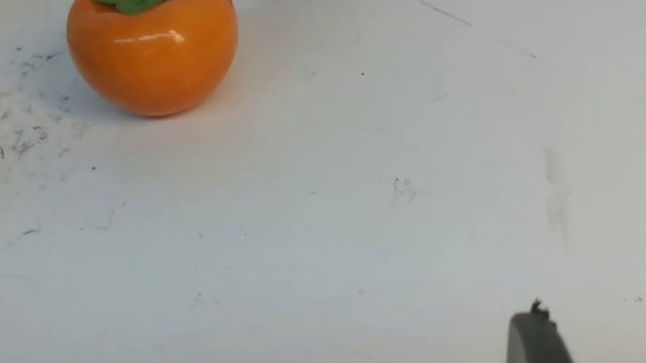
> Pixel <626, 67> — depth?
~37.1 cm
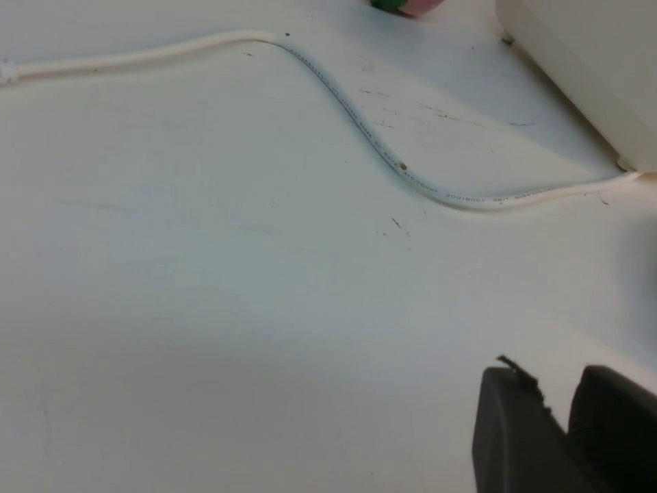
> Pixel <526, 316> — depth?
~28.1 cm
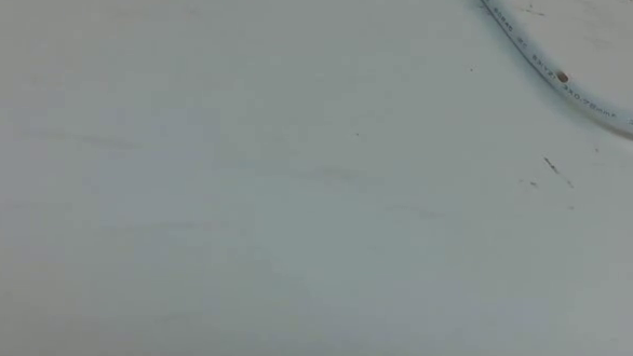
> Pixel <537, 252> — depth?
~26.0 cm
